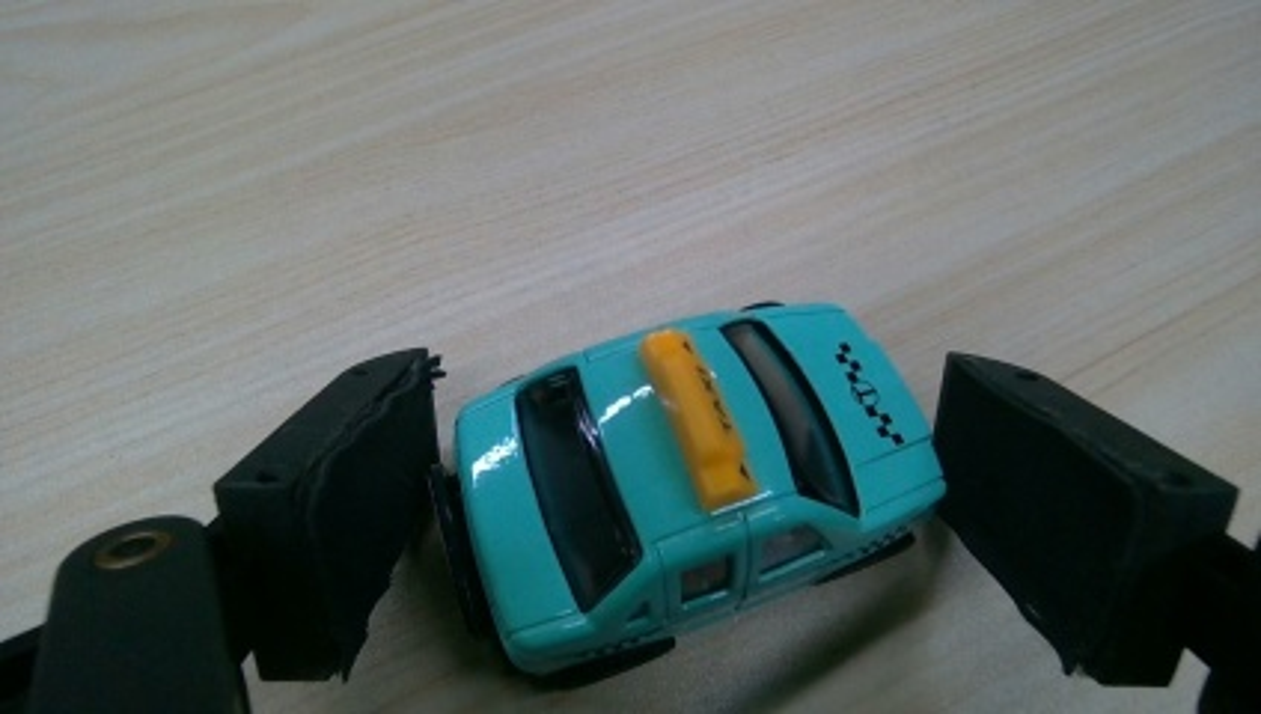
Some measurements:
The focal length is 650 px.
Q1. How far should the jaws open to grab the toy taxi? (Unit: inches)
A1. I'd estimate 1.3 inches.

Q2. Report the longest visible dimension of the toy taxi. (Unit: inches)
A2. Around 2.4 inches long.

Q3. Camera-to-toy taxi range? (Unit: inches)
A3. Approximately 2.8 inches.

